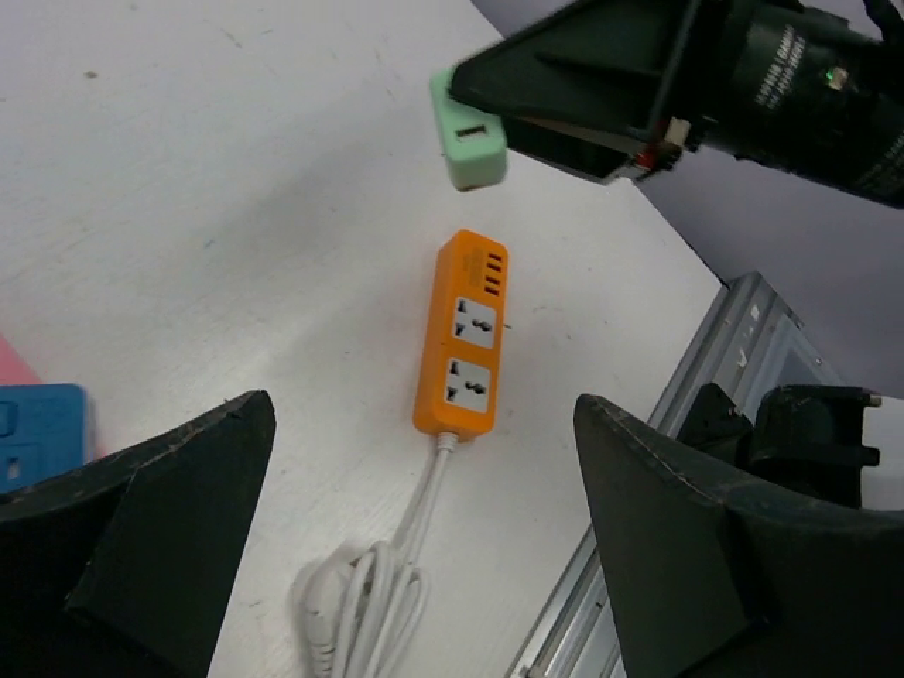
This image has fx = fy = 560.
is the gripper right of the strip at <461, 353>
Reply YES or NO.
NO
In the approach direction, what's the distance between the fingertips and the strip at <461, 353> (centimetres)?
roughly 16.2 cm
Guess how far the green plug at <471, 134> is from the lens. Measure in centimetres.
roughly 22.2 cm
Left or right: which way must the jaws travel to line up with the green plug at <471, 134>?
right
